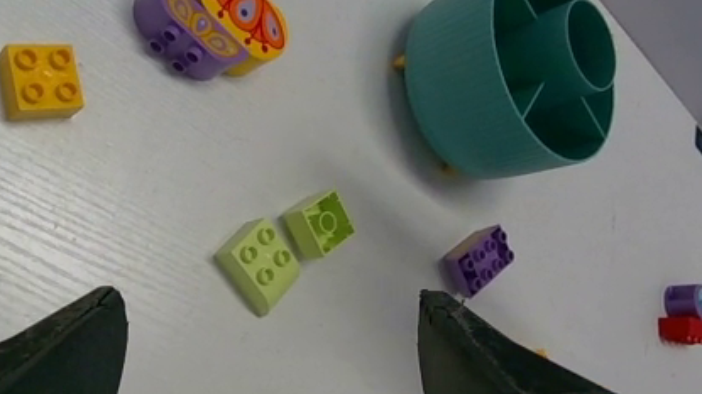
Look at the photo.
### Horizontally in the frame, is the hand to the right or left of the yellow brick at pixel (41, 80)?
right

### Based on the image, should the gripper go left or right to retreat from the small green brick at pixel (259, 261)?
right

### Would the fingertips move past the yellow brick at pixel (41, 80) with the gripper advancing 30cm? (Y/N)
Y

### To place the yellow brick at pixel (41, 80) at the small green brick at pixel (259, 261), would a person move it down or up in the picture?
down

